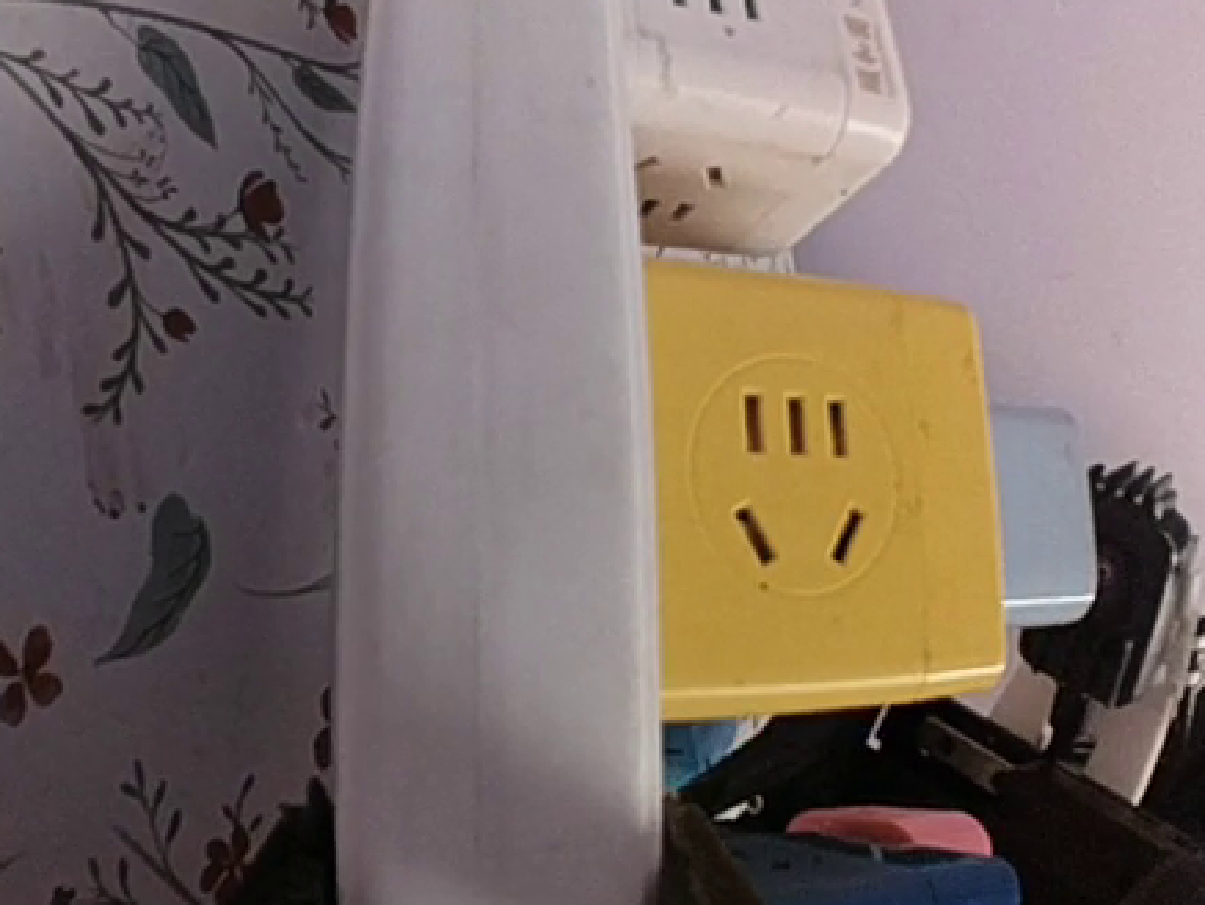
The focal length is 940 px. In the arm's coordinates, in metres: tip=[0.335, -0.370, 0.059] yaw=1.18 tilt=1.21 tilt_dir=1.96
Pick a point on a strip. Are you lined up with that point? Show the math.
Strip: at (500, 415)
Going straight down, the gripper lands at: (142, 786)
Error right in the picture: about -0.019 m (measured in the arm's xy plane; from this camera angle, the point appears right of the landing spot)
Error up in the picture: about 0.044 m
Picture right, in the arm's axes = (cos(yaw), sin(yaw)) = (cos(1.18), sin(1.18)) = (0.381, 0.925)
Picture up, in the arm's axes = (-sin(yaw), cos(yaw)) = (-0.925, 0.381)
Move = error right * picture right + error up * picture up = -0.019 * (0.381, 0.925) + 0.044 * (-0.925, 0.381) = (-0.048, -0.001) m
New position = tip + move = (0.335, -0.370) + (-0.048, -0.001) = (0.287, -0.371) m
Distance to move = sqrt((-0.048)^2 + (-0.001)^2) = 0.048 m
Lined up (within 0.02 m)? 0.048 >= 0.02, so no
